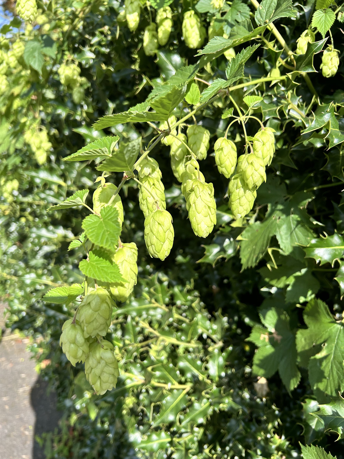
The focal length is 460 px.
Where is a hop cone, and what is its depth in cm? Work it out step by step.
Pixel: (125, 270)
Edge pixels: (121, 301), (129, 242)
Span in the image = √((129 − 121)² + (301 − 242)²) = 60 px
Real span ≈ 4.1 cm
Depth = focal length × real span / span in the image = 460 × 4.1 / 60 = 31.4 cm
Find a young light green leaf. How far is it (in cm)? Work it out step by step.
Pixel: (95, 149)
Edge pixels: (64, 160), (119, 139)
Span in the image = √((119 − 64)² + (160 − 139)²) = 59 px
Real span ≈ 4.1 cm
Depth = focal length × real span / span in the image = 460 × 4.1 / 59 = 32.0 cm
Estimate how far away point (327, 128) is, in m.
0.40
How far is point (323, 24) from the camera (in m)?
0.38
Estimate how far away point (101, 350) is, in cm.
31.2
